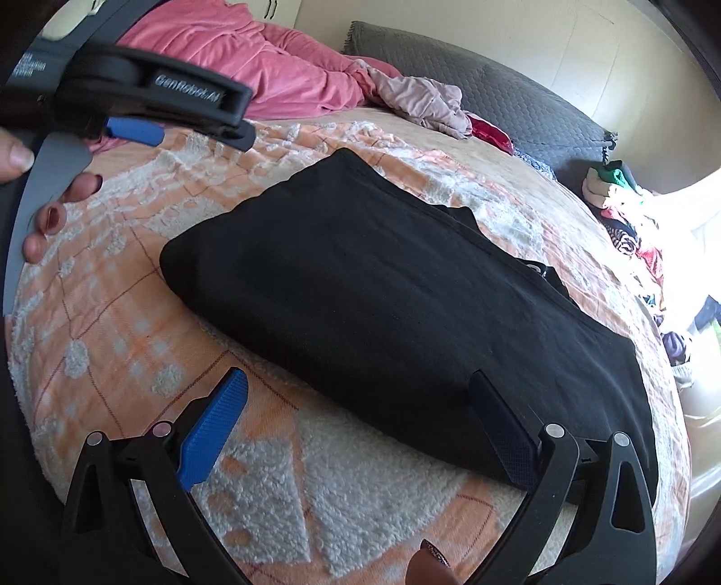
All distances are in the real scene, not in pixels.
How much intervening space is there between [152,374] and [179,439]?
0.062 m

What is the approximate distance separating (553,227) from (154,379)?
26.53 inches

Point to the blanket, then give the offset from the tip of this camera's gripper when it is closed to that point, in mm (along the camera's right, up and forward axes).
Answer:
(135, 315), offset (-125, 25, -12)

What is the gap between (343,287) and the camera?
135mm

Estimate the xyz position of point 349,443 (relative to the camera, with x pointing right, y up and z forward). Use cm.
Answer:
(-0.4, -6.5, 10.9)

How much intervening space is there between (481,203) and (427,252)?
0.241 metres

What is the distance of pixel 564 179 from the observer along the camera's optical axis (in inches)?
54.76

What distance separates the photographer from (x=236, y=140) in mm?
131

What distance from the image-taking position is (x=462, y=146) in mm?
823

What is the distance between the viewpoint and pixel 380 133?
0.458 metres

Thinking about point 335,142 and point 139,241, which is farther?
point 335,142

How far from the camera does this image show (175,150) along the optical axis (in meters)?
0.265

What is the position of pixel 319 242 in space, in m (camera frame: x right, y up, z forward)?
(-0.022, 0.030, 0.155)

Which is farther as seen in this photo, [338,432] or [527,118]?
[527,118]

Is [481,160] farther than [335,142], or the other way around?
[481,160]

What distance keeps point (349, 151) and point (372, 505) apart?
278mm

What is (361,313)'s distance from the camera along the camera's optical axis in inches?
5.06

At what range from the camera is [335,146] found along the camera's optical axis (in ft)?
1.104
